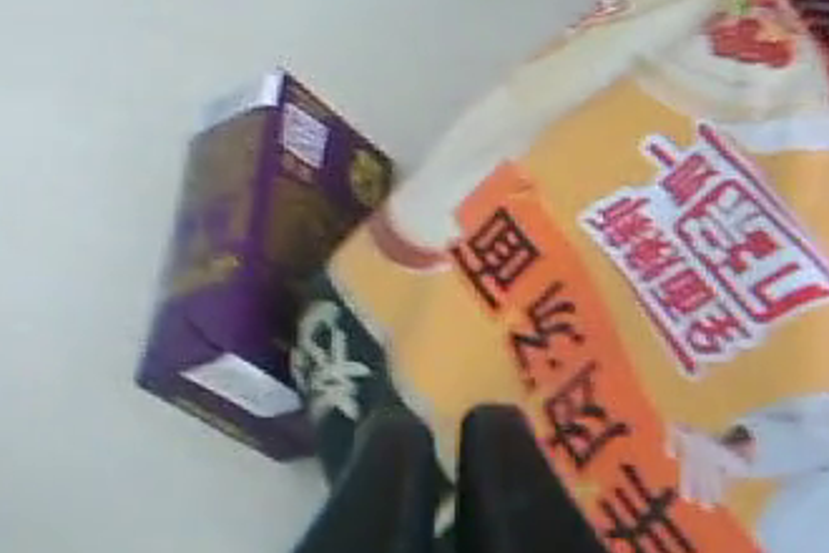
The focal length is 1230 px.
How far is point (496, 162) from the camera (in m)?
0.233
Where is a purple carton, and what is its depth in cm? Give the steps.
Location: (280, 184)
Edge pixels: (216, 422), (311, 91)
Span in the image = sqrt((311 - 216)^2 + (422 - 91)^2) = 344 px
Physical span ≈ 8.9 cm
Depth = focal length * physical span / span in the image = 1230 * 8.9 / 344 = 31.8 cm
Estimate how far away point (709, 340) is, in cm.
18.4
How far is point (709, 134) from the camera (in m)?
0.201
